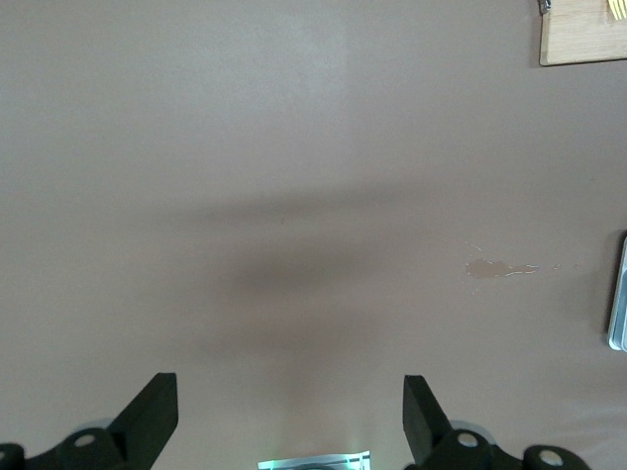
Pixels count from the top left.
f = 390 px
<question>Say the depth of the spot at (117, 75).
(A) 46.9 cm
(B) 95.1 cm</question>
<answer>(A)</answer>
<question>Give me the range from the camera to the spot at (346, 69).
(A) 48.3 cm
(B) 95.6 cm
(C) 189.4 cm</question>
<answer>(A)</answer>
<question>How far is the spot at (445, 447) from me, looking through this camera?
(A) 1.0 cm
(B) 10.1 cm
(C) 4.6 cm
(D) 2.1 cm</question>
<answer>(B)</answer>
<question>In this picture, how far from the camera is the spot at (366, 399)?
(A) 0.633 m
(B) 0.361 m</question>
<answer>(A)</answer>
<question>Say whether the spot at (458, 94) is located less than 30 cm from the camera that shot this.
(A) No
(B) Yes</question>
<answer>(A)</answer>
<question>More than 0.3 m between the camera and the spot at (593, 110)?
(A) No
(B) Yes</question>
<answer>(B)</answer>
